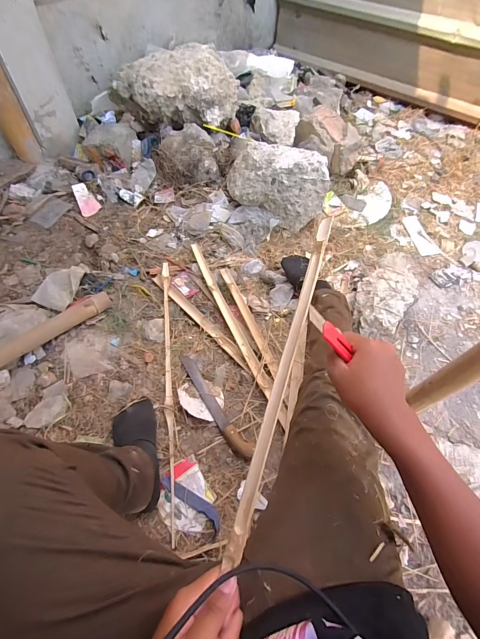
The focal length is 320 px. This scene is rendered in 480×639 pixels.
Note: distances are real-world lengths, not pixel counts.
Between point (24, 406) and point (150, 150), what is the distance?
3.249ft

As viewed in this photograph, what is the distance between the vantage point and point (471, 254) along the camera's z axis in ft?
3.668

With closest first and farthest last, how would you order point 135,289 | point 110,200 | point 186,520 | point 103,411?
point 186,520 < point 103,411 < point 135,289 < point 110,200

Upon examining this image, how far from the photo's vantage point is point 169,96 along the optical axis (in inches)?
44.40

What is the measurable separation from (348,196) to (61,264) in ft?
3.487

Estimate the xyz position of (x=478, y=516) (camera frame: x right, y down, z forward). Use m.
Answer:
(0.233, 0.193, 0.311)

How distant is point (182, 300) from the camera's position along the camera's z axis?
94.8cm

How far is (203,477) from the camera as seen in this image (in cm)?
70.4

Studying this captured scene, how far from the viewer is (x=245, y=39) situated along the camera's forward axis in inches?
63.82

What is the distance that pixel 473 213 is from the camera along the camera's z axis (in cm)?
122.2

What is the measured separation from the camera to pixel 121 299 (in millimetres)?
933

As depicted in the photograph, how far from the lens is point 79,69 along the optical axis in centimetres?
117.4

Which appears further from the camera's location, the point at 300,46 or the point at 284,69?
the point at 300,46

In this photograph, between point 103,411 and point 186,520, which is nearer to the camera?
point 186,520

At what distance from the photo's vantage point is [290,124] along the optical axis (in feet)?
4.003

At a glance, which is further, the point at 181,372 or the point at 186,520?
the point at 181,372

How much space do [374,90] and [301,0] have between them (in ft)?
1.767

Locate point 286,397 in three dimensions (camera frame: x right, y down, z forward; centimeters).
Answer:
(11.7, 19.6, 80.2)

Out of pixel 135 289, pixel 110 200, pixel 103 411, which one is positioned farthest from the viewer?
pixel 110 200

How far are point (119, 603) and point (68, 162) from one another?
1344 millimetres

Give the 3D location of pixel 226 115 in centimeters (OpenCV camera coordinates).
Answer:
(-5.0, -77.0, 119.7)

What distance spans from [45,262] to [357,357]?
1.008 metres

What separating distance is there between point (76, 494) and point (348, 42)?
2.087 metres
